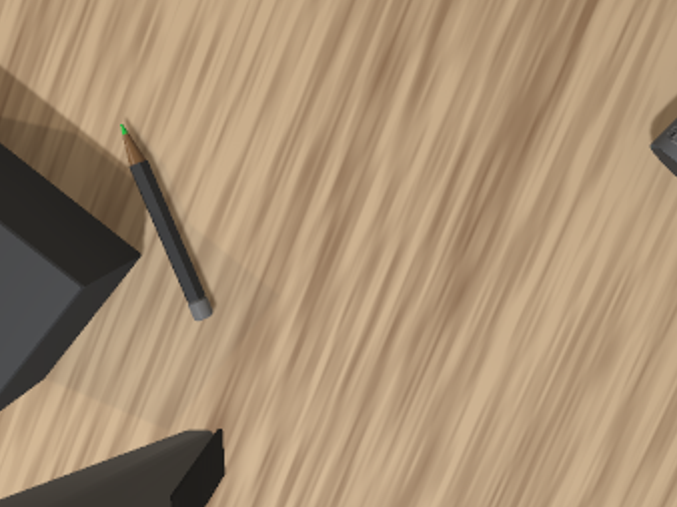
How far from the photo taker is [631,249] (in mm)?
334

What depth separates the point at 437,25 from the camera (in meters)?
0.325

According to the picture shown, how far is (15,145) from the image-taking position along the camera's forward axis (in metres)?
0.358

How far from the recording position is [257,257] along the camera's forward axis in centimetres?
35.6

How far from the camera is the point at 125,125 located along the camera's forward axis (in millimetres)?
350

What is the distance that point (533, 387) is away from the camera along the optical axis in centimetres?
35.3

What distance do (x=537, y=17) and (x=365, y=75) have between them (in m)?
0.080

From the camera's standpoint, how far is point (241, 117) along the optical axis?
0.343 m

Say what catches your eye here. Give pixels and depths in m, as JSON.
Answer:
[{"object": "pencil", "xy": [167, 229], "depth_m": 0.349}]

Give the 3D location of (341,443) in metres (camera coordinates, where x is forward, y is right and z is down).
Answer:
(0.369, 0.002, 0.089)

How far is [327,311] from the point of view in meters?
0.357

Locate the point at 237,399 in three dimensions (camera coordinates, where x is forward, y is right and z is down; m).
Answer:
(0.371, -0.046, 0.068)
